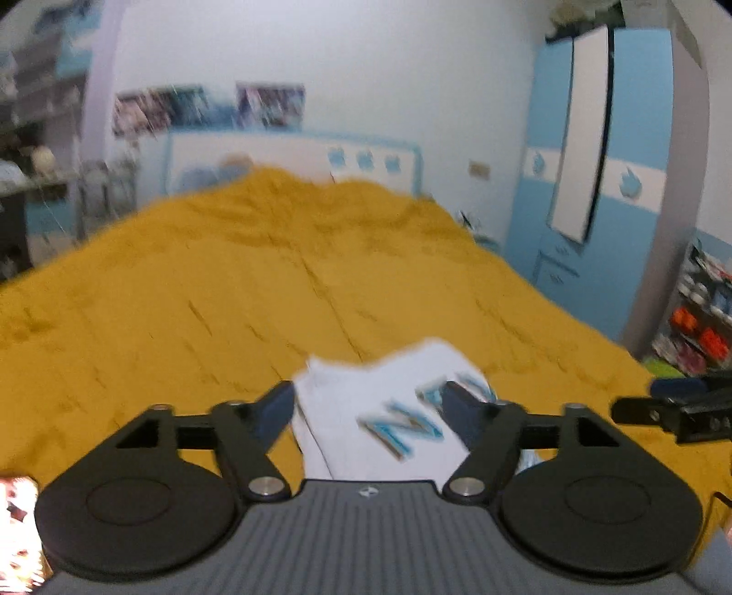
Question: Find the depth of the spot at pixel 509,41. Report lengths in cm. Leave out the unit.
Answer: 169.3

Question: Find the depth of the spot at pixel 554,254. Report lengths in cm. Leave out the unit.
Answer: 187.5

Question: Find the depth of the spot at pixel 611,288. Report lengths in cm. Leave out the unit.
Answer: 143.2

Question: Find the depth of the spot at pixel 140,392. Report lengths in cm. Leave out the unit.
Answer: 35.0

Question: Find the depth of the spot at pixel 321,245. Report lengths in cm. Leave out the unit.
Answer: 110.3

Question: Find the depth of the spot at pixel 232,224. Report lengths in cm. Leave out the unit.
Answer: 119.6

